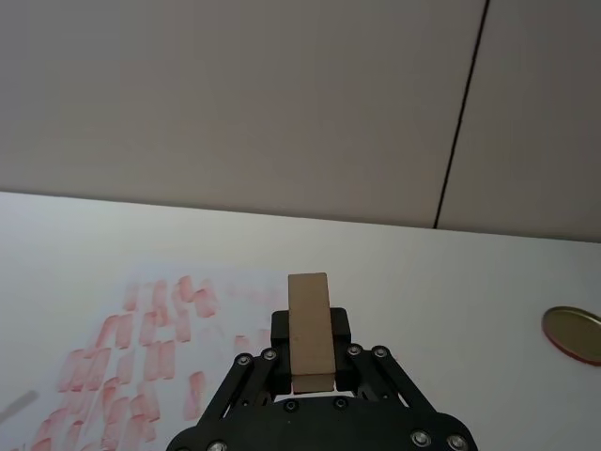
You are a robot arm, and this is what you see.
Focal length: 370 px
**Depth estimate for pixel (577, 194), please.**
about 43.8 cm

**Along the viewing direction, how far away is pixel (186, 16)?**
about 38.6 cm

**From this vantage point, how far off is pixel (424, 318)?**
about 36.5 cm

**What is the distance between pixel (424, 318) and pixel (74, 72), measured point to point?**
about 48.5 cm

